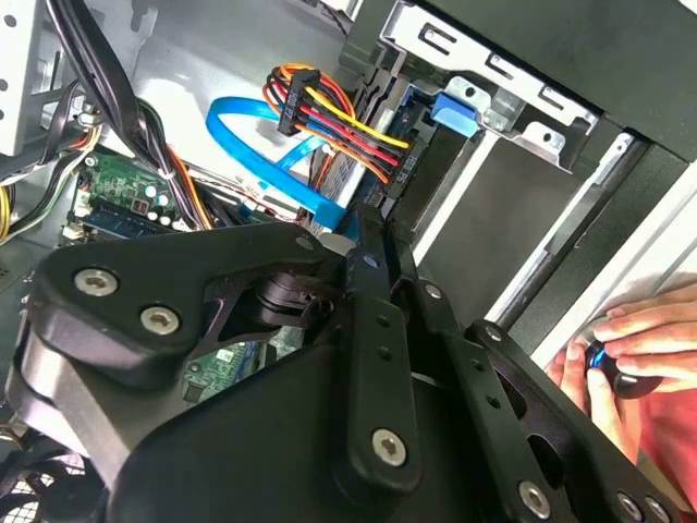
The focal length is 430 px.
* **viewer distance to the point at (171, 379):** 6.9 centimeters
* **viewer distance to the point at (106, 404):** 6.2 centimeters
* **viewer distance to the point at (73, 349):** 6.4 centimeters
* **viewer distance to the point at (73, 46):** 16.8 centimeters
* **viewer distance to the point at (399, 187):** 16.4 centimeters
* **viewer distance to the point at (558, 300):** 17.9 centimeters
